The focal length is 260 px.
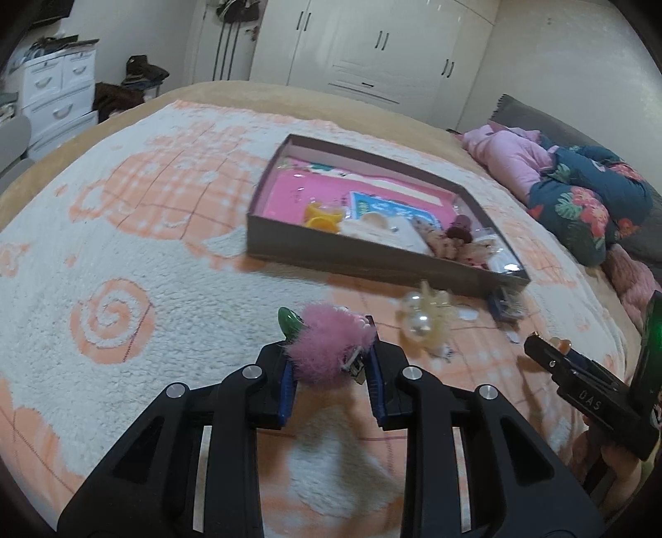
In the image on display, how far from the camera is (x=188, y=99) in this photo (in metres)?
0.590

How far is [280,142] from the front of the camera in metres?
0.398

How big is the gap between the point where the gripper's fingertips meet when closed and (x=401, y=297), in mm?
95

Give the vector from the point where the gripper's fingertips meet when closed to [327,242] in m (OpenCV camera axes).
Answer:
(-0.002, -0.050, 0.055)

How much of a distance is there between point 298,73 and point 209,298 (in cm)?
266.6

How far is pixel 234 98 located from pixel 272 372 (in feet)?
2.945

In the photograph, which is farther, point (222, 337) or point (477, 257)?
point (477, 257)

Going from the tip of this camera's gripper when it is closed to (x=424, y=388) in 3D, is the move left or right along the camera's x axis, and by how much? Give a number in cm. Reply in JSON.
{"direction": "right", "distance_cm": 2.8}

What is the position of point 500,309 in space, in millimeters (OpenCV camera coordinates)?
(169, 46, 210)

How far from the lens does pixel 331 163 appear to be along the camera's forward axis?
36.2cm

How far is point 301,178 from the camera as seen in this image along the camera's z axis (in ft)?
1.026

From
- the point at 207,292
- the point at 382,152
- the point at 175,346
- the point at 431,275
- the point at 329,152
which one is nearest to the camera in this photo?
the point at 175,346

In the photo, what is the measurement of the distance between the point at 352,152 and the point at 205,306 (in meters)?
0.307

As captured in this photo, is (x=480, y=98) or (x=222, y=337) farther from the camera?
(x=480, y=98)

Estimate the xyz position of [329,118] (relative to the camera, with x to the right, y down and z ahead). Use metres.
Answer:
(-0.005, -0.435, 0.676)

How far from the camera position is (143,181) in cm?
22.5

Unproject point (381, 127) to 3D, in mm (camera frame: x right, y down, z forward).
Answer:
(178, -479, 796)

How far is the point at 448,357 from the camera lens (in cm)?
16.7

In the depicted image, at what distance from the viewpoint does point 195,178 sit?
0.251 m

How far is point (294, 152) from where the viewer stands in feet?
1.146

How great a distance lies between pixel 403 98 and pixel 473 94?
894 mm

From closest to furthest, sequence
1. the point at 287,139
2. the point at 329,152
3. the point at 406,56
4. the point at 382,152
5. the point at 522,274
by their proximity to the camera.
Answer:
the point at 522,274
the point at 287,139
the point at 329,152
the point at 382,152
the point at 406,56

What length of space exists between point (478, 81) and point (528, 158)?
229.5 centimetres

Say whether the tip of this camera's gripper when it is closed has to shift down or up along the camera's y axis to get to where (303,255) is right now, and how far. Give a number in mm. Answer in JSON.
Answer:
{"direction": "up", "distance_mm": 41}

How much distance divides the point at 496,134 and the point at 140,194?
118.5cm

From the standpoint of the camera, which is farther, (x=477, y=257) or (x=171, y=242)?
(x=477, y=257)

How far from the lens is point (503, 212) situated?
1.529 feet
